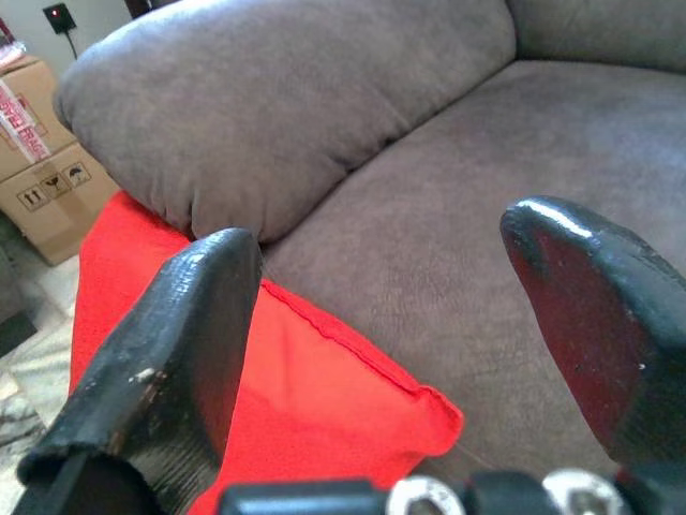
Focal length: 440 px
The spot at pixel (264, 314) is how far from the camera (cm)? 30.3 cm
Length of the straight line joining the spot at pixel (611, 452) and the spot at pixel (608, 260) (cm)? 3.3 cm
Quick one: depth of the spot at pixel (608, 260) (cm)? 6.9 cm
